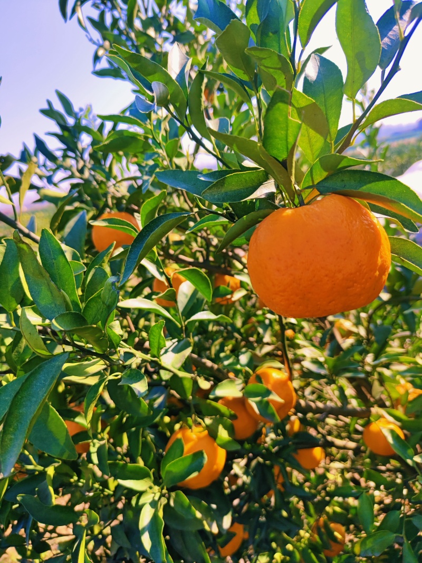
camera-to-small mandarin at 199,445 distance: 44.6 centimeters
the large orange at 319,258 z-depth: 29.9 centimeters
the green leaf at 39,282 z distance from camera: 31.2 centimeters
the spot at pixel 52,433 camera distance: 31.2 centimeters
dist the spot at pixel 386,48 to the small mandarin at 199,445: 34.7 centimeters
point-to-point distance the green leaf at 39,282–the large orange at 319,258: 17.6 centimeters
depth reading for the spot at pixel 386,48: 30.8 centimeters
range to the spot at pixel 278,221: 30.0 centimeters
